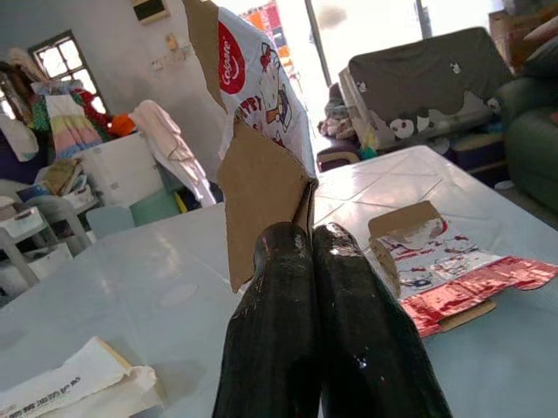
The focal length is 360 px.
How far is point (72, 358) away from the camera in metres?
0.346

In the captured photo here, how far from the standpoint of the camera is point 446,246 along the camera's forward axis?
330 mm

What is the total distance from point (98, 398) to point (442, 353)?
0.863 ft

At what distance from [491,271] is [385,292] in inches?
9.60

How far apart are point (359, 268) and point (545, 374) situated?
0.194 metres

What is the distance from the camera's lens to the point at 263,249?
0.084m

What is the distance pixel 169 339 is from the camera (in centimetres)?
34.1

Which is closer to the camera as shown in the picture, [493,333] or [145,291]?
[493,333]

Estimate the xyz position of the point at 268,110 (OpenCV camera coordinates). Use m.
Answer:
(-0.004, -0.038, 0.136)

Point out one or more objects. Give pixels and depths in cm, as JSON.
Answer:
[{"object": "torn toothpaste carton", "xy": [261, 149], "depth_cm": 13.7}]

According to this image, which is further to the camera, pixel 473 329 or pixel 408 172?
pixel 408 172

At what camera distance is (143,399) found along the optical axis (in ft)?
0.842

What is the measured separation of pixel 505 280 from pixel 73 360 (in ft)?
1.268

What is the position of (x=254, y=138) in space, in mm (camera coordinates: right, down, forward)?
(-10, -29, 144)

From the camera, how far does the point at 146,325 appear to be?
15.05 inches

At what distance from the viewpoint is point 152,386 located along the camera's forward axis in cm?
26.8

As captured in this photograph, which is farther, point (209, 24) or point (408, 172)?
point (408, 172)

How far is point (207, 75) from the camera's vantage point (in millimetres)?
167
